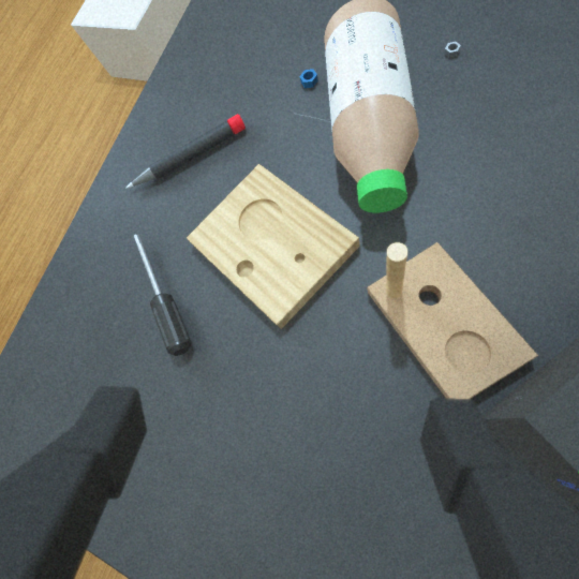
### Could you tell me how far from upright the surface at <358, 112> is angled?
71 degrees

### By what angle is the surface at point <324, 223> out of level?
0 degrees

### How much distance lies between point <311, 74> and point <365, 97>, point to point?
11 cm

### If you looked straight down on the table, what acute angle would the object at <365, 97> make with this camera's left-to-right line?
88 degrees

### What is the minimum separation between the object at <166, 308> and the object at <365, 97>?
15 cm

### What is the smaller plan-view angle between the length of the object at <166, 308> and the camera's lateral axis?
63 degrees

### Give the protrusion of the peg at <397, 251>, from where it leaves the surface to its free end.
6 cm

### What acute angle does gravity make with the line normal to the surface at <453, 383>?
0 degrees

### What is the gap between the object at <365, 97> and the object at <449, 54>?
4 cm

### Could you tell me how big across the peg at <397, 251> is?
1 cm

